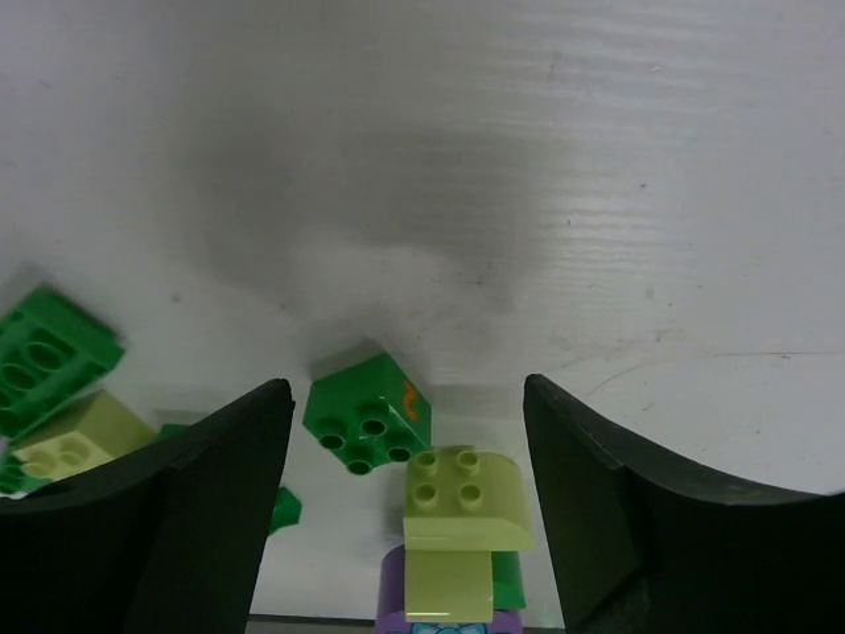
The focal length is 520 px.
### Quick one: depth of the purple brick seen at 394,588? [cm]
Looks like 22.7 cm.

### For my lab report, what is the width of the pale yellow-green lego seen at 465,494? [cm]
I'd estimate 4.5 cm.

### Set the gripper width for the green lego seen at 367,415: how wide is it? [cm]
About 3.9 cm.

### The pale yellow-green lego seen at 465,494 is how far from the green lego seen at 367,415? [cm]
It's about 5.3 cm.

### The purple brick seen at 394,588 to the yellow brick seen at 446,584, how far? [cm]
4.9 cm

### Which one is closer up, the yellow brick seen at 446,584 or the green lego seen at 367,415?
The green lego is closer.

